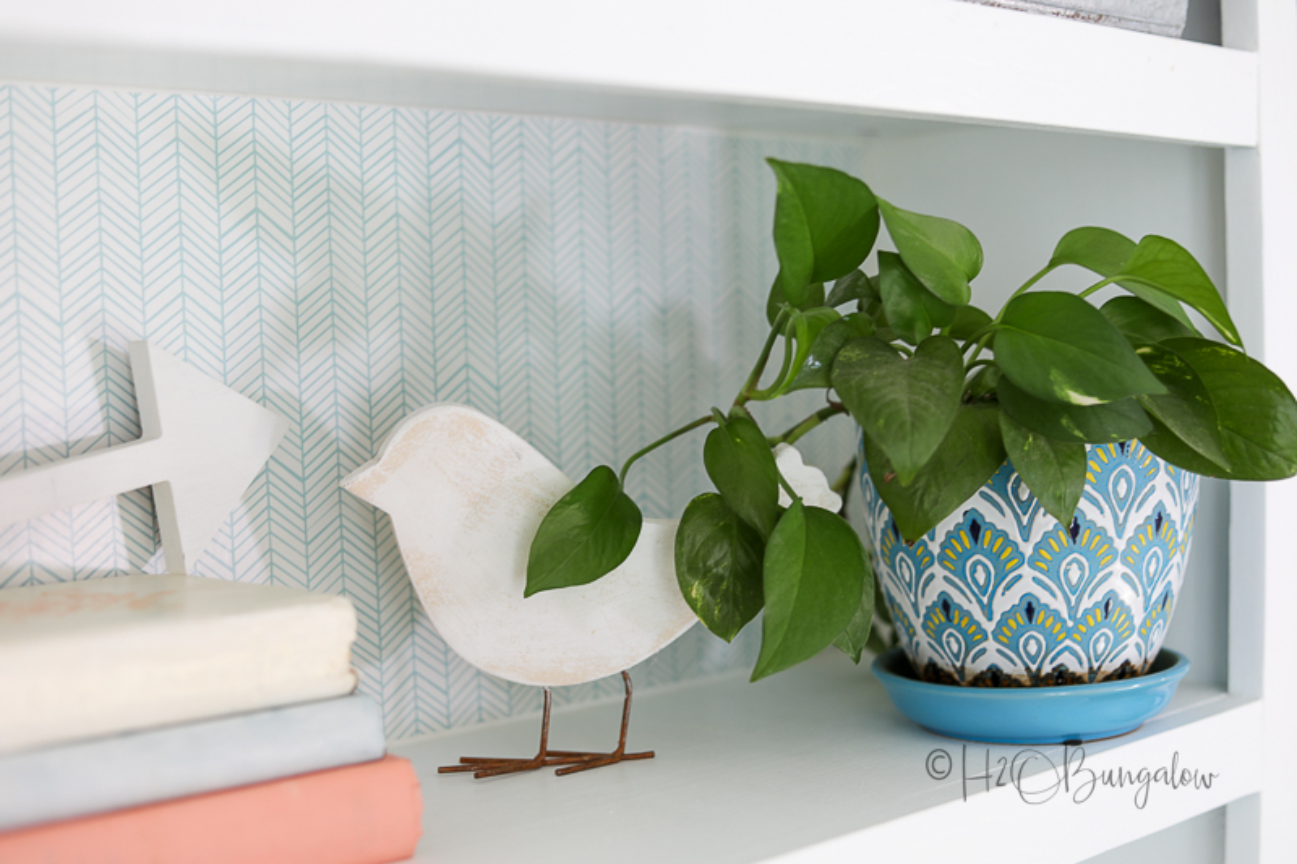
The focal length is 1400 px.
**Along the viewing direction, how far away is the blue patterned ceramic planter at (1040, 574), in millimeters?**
About 636 millimeters.

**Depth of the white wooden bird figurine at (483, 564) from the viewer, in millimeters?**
About 611 millimeters.

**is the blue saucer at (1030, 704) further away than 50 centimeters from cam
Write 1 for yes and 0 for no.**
1

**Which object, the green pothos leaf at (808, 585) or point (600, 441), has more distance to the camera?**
Point (600, 441).

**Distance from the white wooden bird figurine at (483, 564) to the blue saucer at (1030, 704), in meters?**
About 0.259 meters.

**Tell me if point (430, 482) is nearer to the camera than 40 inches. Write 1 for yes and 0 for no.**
1

